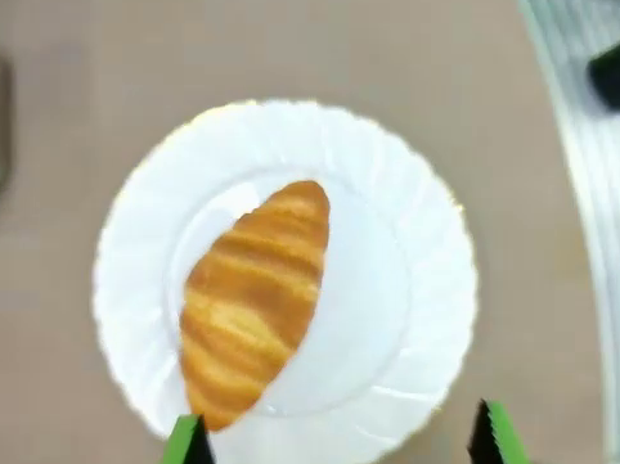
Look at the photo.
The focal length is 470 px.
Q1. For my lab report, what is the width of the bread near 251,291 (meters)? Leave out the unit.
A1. 0.065

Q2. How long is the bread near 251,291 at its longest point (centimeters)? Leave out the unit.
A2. 12.6

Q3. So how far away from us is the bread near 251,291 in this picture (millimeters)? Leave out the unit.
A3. 224

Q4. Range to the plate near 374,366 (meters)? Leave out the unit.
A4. 0.272

